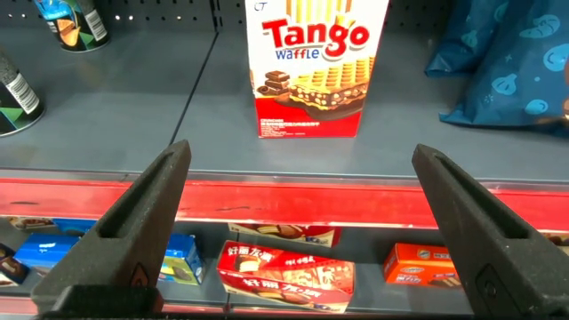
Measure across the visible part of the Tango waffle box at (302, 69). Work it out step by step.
Actual size ≈ 9.8 cm
Edge pixels: (250, 69), (372, 69)
Size in the image = 372 - 250 = 122 px
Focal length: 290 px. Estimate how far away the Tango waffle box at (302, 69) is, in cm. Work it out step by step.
Distance = focal length * actual size / size in the image = 290 * 9.8 / 122 = 23.3 cm
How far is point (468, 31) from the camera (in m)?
0.33
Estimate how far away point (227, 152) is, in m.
0.27
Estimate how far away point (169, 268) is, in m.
0.54
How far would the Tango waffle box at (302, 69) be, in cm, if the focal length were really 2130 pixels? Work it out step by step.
Distance = focal length * actual size / size in the image = 2130 * 9.8 / 122 = 171.1 cm
